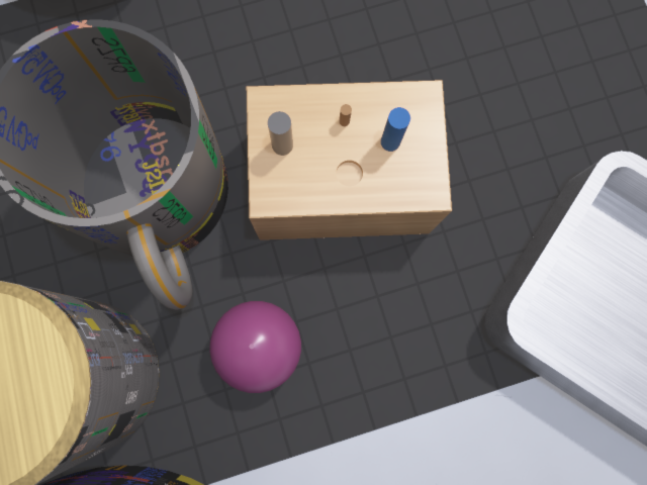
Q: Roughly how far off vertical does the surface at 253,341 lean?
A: 83 degrees.
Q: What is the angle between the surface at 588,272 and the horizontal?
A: 0 degrees.
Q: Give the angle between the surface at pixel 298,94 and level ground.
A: 0 degrees.
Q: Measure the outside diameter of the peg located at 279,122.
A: 1 centimetre.
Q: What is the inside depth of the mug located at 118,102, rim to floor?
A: 10 centimetres.
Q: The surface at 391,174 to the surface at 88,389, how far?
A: 15 centimetres.
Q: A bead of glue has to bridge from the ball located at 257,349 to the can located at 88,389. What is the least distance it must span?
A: 3 centimetres.
